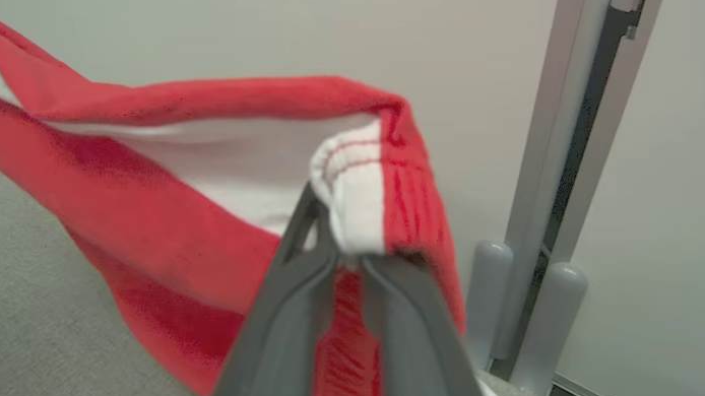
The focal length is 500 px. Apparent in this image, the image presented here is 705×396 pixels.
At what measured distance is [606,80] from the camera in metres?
0.38

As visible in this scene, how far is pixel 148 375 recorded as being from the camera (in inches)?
10.24

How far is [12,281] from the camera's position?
307mm

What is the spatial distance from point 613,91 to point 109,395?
0.39 m

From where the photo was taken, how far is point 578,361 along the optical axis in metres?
0.55

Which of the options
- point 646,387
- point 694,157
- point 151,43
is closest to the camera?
point 694,157

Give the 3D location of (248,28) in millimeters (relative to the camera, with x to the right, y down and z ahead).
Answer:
(-111, -183, 519)

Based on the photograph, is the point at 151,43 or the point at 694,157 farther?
the point at 151,43

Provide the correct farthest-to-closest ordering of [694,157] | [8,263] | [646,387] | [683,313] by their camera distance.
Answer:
[646,387] > [683,313] > [694,157] > [8,263]

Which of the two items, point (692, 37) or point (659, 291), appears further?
point (659, 291)

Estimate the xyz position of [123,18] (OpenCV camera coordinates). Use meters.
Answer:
(-0.290, -0.228, 0.610)

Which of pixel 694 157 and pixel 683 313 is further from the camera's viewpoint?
pixel 683 313

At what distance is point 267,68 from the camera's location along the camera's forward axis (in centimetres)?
53.2

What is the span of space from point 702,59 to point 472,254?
0.28 m

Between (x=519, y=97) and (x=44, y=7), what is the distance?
671 millimetres

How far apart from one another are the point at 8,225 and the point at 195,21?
1.006ft

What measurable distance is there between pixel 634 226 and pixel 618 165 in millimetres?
63

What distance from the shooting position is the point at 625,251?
0.45 metres

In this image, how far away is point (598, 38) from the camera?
14.36 inches

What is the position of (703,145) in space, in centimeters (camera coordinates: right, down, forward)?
(26.7, -4.0, 36.7)

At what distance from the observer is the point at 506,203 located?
18.98 inches

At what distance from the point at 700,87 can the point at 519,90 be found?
0.13 metres

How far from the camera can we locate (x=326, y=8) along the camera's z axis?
0.46 metres
